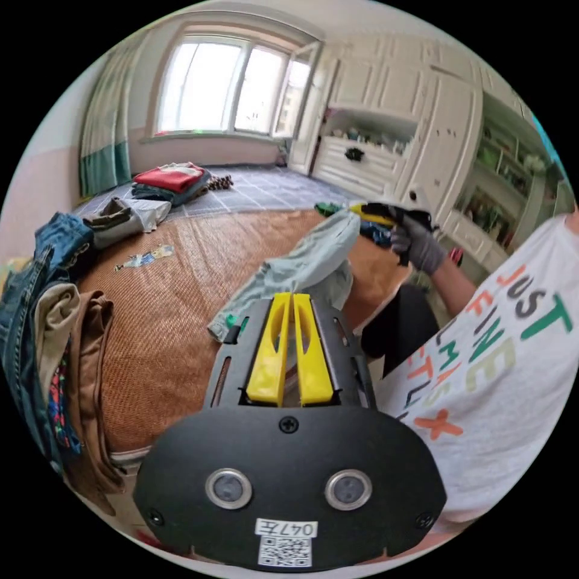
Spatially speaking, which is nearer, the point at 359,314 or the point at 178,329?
the point at 178,329

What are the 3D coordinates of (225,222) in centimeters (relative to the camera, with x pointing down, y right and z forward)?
(-32.3, -29.6, 68.5)

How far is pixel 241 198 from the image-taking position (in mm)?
977

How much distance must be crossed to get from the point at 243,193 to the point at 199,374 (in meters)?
1.19

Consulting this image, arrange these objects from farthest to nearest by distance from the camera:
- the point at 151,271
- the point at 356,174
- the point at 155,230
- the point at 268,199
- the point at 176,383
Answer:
the point at 356,174 → the point at 268,199 → the point at 155,230 → the point at 151,271 → the point at 176,383

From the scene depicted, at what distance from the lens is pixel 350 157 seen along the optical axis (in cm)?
147.5

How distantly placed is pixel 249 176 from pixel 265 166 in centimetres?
85.7

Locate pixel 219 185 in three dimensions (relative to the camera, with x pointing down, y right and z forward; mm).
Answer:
(-801, -532, 1020)

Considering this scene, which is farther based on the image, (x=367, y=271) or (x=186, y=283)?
(x=367, y=271)

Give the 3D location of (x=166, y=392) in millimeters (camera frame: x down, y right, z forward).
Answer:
(170, -219, 216)

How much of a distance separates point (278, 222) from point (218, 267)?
17.87 inches

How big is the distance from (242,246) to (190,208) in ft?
1.53

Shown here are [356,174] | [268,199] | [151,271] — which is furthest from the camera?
[356,174]

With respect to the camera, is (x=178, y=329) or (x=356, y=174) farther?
(x=356, y=174)

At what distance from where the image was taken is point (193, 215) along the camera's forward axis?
68.3cm

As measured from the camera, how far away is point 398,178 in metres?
1.25

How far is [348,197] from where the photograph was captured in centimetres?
169.2

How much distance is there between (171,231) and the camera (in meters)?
0.55

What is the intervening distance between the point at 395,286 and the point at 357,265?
0.19m

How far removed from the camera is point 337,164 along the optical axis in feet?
5.44

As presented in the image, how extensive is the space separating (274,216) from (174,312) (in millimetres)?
719

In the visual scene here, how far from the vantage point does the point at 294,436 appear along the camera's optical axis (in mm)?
44

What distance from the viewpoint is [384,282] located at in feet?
2.10
